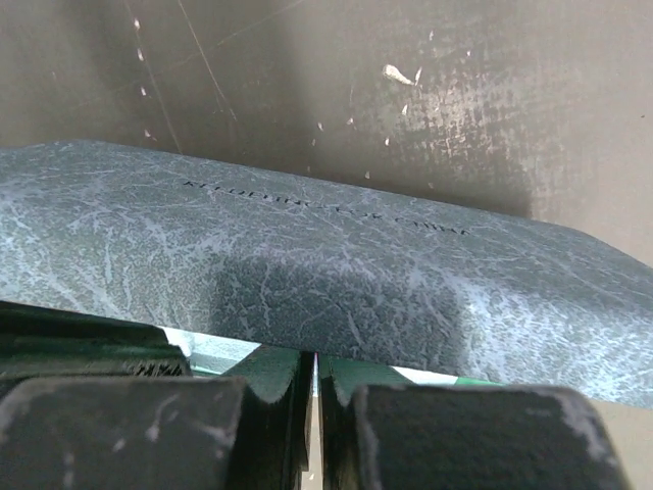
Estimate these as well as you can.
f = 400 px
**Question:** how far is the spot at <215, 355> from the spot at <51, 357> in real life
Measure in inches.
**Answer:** 2.9 in or so.

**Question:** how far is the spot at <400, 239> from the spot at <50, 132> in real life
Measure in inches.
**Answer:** 5.0 in or so.

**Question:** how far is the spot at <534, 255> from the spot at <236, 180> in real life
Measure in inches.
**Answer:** 3.0 in or so.

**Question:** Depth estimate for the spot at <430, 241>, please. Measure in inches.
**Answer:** Looks like 3.4 in.

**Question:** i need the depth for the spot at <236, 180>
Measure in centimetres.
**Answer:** About 10.4 cm from the camera.

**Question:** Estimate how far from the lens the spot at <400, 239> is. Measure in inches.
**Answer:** Looks like 3.4 in.

